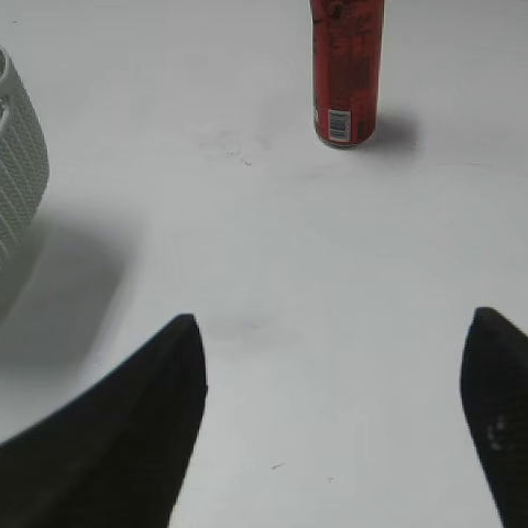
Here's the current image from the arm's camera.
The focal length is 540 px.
Lining my fingers up with the basket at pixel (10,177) takes a sideways move of 18.1cm left.
In this image, the depth of the basket is roughly 30.8cm.
Reaching the cola means the fingers travel 1.4cm right, 2.2cm up and 32.9cm forward.
